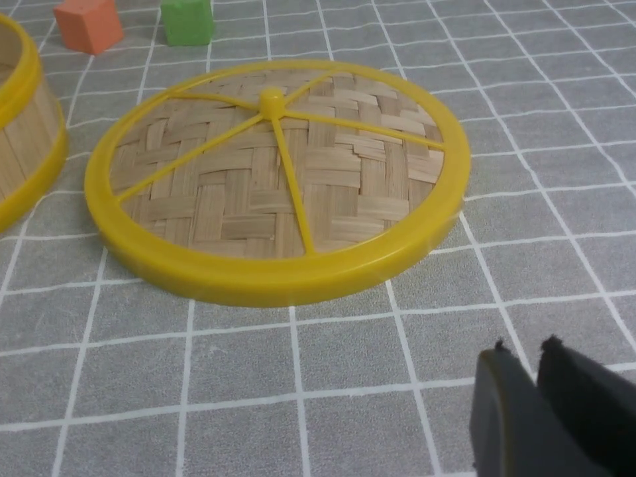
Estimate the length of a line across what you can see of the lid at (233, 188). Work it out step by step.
Actual size: about 21.2 cm
Edge pixels: (87, 204), (470, 163)
Size in the image = sqrt((470 - 87)^2 + (204 - 163)^2) = 385 px
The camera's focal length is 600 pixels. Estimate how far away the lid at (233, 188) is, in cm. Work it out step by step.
Distance = focal length * actual size / size in the image = 600 * 21.2 / 385 = 33.0 cm
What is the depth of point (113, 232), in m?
0.309
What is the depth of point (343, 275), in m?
0.281
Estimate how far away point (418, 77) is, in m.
0.442
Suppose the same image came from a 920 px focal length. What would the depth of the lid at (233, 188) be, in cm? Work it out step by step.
Distance = focal length * actual size / size in the image = 920 * 21.2 / 385 = 50.7 cm
